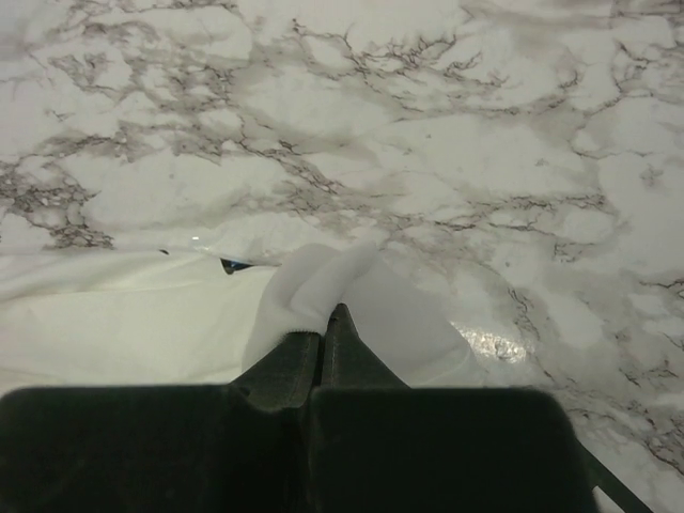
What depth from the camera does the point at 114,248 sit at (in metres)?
0.37

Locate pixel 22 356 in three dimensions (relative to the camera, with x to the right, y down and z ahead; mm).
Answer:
(-274, 83, 353)

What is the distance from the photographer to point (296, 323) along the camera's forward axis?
0.403ft

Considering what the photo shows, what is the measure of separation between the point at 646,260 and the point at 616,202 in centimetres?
4.7

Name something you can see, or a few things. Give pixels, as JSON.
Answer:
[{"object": "garment", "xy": [311, 282]}]

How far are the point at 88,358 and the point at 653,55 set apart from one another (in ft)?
1.70

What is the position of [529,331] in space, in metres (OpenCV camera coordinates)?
(0.134, 0.053, 0.304)

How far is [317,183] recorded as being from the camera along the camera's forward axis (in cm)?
35.1

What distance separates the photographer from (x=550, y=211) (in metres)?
0.32

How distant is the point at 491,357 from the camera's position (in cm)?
30.5

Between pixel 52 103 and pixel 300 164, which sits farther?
pixel 52 103

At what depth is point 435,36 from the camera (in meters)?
0.36

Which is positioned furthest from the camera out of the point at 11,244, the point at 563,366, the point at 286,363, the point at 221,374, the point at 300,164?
the point at 11,244

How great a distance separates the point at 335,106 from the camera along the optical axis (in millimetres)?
361

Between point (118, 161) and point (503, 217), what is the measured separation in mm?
344

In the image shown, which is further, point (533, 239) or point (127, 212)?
point (127, 212)

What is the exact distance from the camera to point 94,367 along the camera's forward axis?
0.35 m

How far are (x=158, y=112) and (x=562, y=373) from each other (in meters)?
0.41
